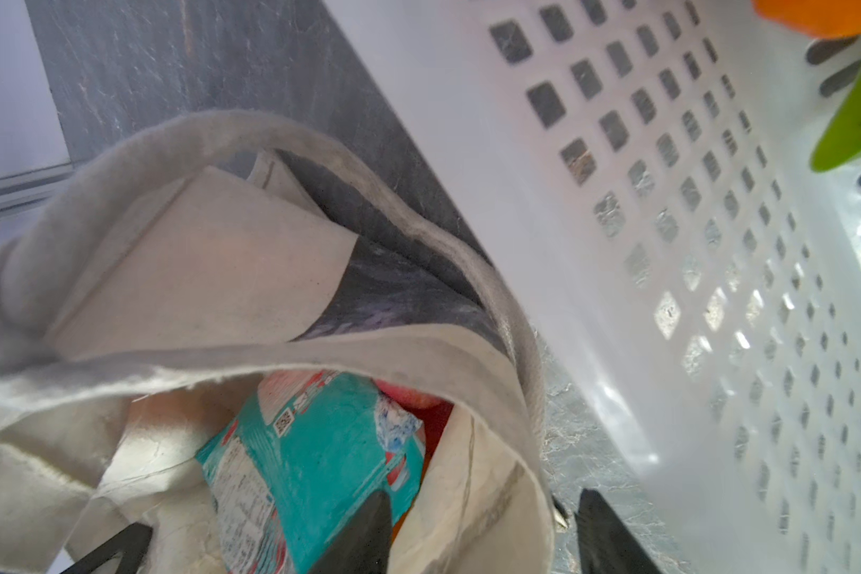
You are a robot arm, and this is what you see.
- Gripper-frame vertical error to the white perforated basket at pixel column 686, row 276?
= up by 2.3 inches
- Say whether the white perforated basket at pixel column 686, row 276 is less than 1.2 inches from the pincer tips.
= no
